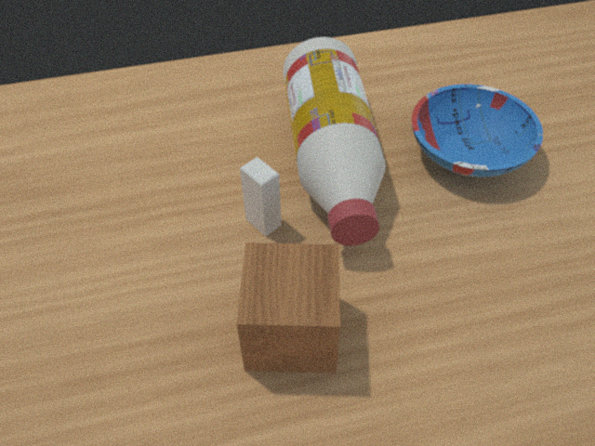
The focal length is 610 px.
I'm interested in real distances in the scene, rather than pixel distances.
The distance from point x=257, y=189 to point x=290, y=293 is 3 inches.
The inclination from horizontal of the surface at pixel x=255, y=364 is 90 degrees.
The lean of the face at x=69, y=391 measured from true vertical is 90 degrees.
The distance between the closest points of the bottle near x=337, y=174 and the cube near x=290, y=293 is 1 inch.
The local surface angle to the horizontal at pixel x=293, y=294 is 0 degrees.
